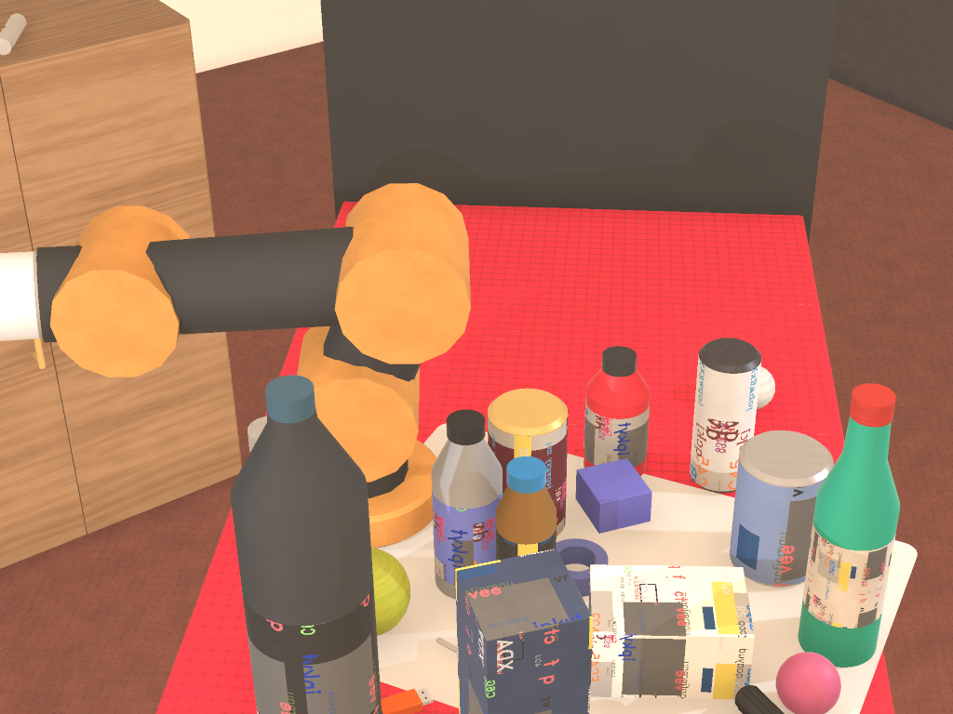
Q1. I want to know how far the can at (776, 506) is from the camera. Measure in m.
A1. Estimated at 1.21 m.

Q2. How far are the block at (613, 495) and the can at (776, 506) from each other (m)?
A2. Around 0.15 m.

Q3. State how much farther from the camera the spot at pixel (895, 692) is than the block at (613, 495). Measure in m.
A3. The spot at pixel (895, 692) is 1.14 m farther back.

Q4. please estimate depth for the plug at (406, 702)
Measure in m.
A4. Looks like 1.14 m.

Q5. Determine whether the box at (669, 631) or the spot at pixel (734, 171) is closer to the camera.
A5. It looks like the box at (669, 631) is nearer.

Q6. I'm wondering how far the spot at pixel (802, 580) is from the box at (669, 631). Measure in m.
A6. Around 0.18 m, point to point.

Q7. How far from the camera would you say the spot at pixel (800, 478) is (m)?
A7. Approximately 1.20 m.

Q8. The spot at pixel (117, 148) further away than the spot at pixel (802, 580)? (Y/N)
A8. Y

